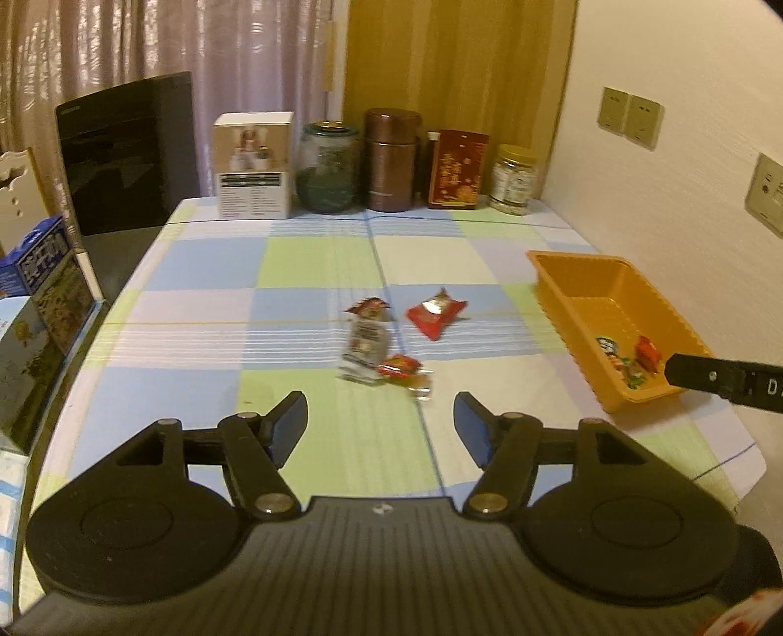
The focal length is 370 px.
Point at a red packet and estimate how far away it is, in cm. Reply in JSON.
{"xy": [436, 316], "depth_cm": 42.7}
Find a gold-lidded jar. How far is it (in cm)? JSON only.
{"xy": [512, 179], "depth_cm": 70.2}
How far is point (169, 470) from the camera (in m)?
0.062
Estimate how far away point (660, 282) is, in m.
0.499
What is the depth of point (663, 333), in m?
0.414
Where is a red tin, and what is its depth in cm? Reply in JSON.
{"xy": [458, 169], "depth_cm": 67.7}
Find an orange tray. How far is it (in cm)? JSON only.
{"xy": [578, 274], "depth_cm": 49.9}
